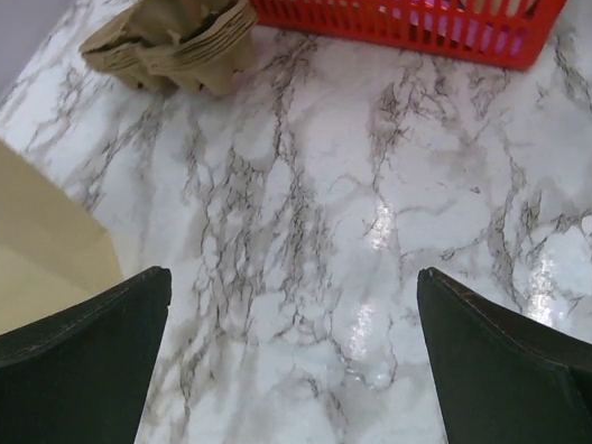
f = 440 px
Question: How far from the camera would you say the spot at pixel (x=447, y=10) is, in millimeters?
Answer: approx. 405 mm

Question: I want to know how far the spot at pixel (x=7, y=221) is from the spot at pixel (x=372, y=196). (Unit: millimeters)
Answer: approx. 282 mm

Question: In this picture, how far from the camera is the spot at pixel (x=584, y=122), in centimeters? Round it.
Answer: approx. 40 cm

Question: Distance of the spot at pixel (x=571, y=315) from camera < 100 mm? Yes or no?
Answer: no

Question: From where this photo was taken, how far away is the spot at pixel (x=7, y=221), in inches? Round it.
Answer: approx. 11 in

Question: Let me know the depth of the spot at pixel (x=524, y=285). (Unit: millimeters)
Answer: approx. 340 mm

